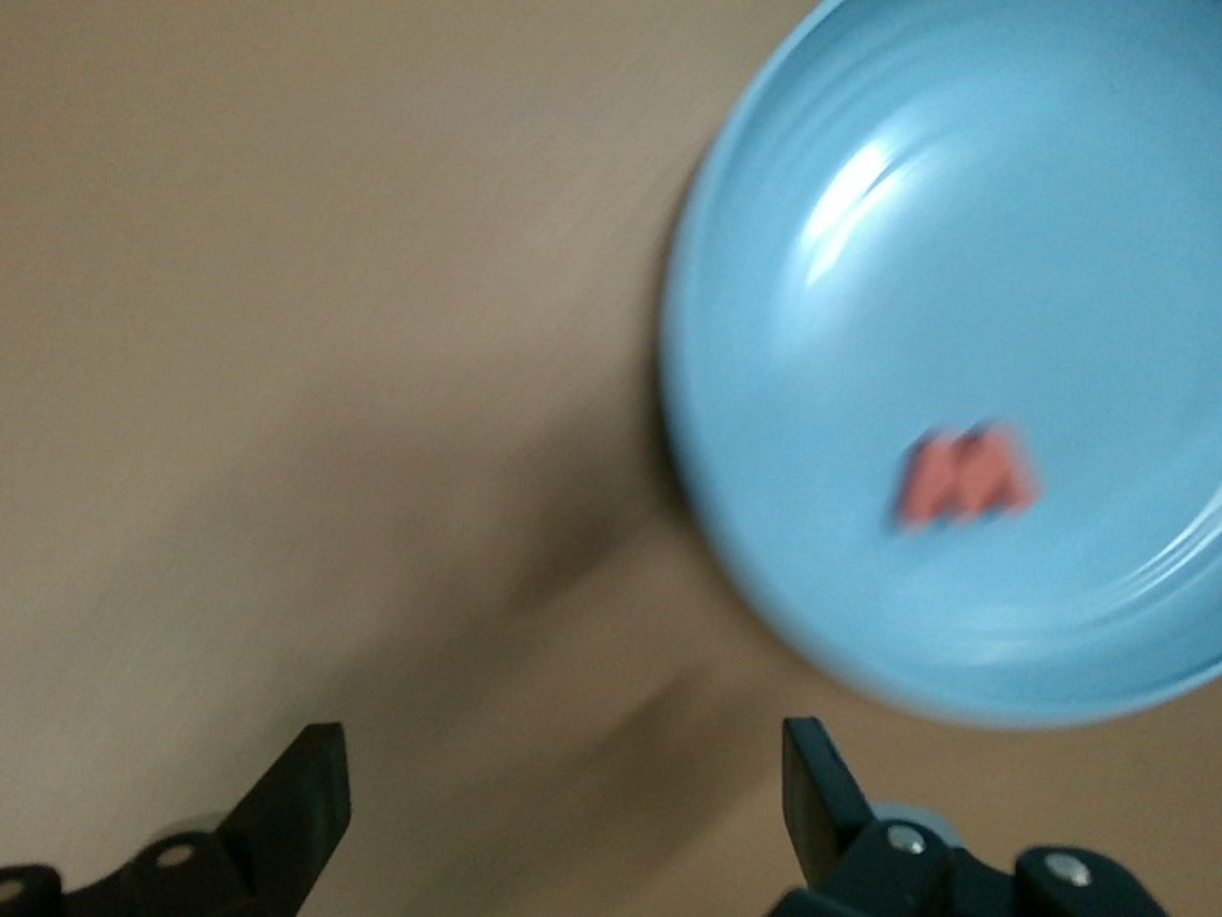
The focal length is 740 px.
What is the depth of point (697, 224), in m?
0.167
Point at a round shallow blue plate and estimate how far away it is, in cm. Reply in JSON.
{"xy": [951, 224], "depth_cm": 19.4}
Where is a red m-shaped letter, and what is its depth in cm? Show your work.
Pixel: (965, 476)
Endpoints: (905, 484), (1026, 466)
Size in the image = sqrt((1026 - 905)^2 + (484 - 466)^2) = 122 px
Actual size ≈ 3.2 cm
Distance from the camera = focal length * actual size / size in the image = 740 * 3.2 / 122 = 19.4 cm
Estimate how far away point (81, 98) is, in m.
0.179
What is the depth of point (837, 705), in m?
0.212
